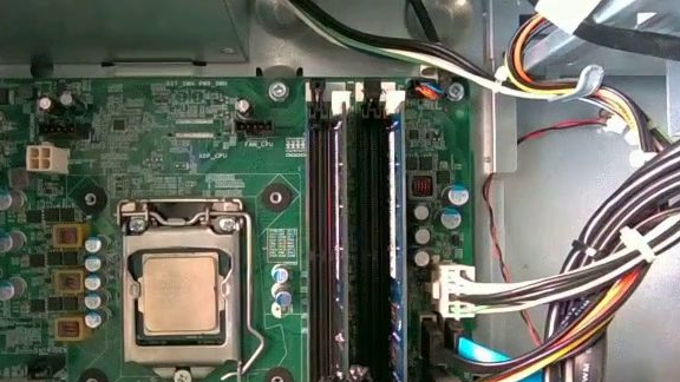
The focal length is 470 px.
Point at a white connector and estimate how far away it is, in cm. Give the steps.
Location: (44, 157)
Endpoints: (46, 172), (48, 143)
Size in the image = sqrt((48 - 46)**2 + (172 - 143)**2) = 29 px
Real size ~ 1.2 cm
Distance = focal length * real size / size in the image = 470 * 1.2 / 29 = 19.4 cm
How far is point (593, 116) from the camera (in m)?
0.21
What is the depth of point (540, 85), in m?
0.17
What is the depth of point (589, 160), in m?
0.21
